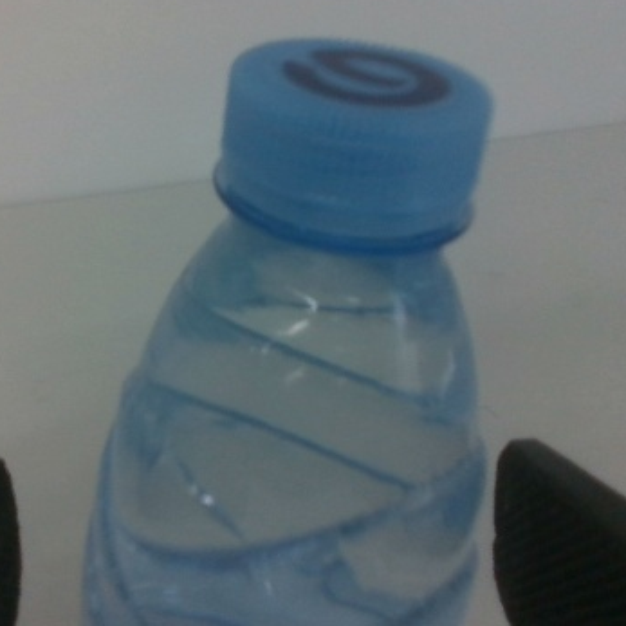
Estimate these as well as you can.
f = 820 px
Prompt: Gripper pointing at the bottle near (x=293, y=473) with under 4 centimetres of offset from its axis?
Response: No

Prompt: How far ahead of your fingertips is the bottle near (x=293, y=473), counting only the way the gripper faces? Roughly is fine.
Response: Roughly 14 centimetres

